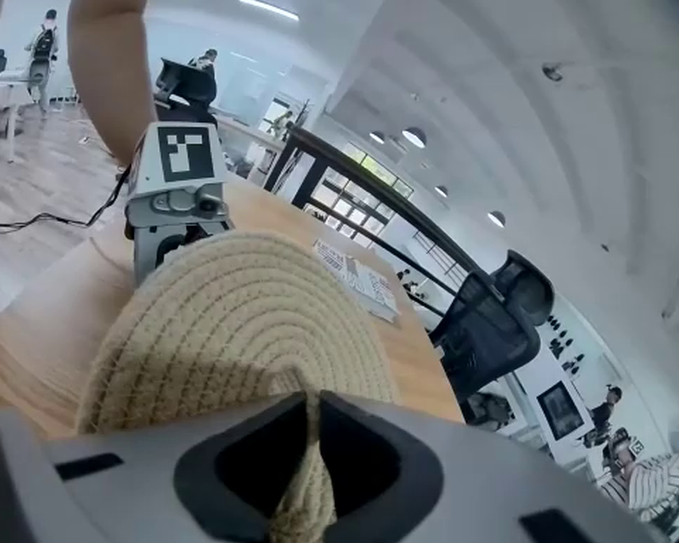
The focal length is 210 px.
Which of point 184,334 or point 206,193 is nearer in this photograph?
point 184,334

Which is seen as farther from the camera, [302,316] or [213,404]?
[302,316]

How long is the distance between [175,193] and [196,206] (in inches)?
0.95

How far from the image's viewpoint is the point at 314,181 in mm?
882

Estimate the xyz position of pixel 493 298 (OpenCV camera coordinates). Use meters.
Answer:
(0.630, 0.098, 0.784)

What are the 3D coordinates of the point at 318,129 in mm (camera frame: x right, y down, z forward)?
(-536, -4254, 5757)

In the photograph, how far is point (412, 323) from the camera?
63.4cm

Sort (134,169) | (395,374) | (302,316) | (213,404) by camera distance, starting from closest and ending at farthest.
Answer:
(213,404)
(302,316)
(134,169)
(395,374)

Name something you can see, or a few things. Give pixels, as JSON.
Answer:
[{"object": "woven rope lid", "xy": [243, 327]}]

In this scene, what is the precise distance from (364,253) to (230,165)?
106.2 centimetres

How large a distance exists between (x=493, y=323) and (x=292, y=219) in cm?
85.5

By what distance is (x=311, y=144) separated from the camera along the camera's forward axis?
794 mm

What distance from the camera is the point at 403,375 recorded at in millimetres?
407

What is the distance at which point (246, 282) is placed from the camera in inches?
4.01

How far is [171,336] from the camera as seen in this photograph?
0.075 metres

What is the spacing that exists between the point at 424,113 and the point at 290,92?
3232 millimetres

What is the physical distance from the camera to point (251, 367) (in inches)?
3.68

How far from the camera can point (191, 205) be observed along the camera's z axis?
0.178 metres
